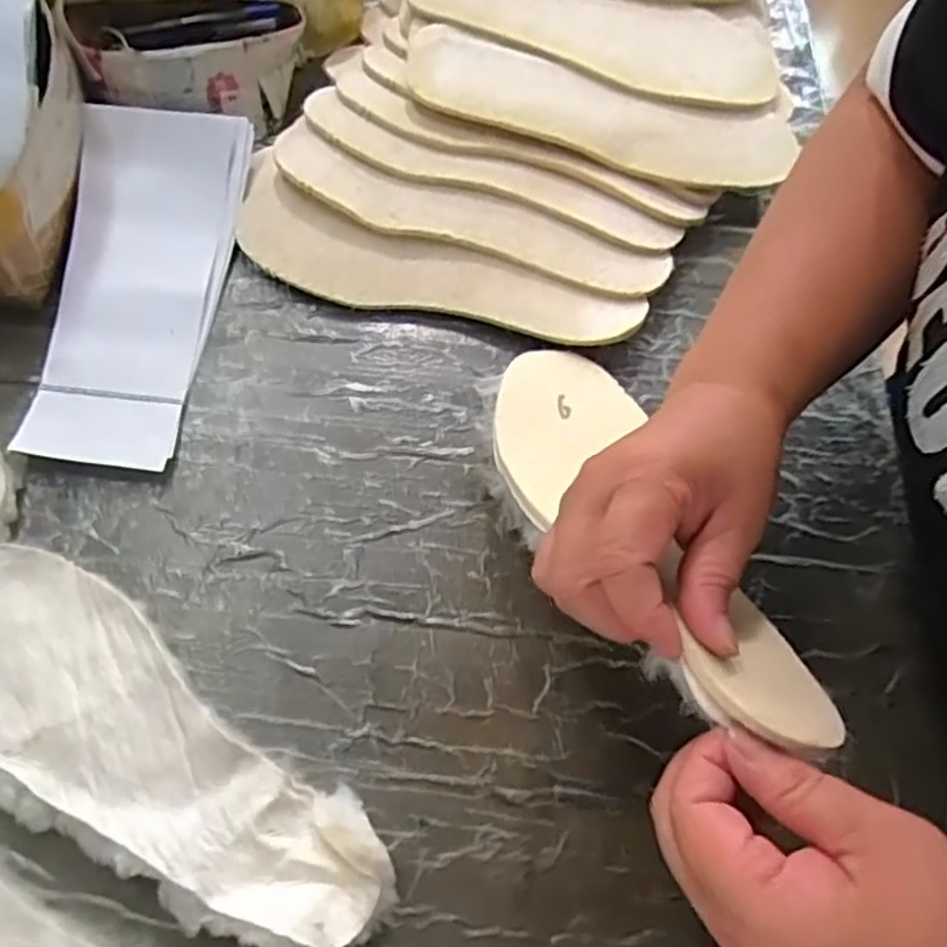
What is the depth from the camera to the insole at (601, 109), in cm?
51.9
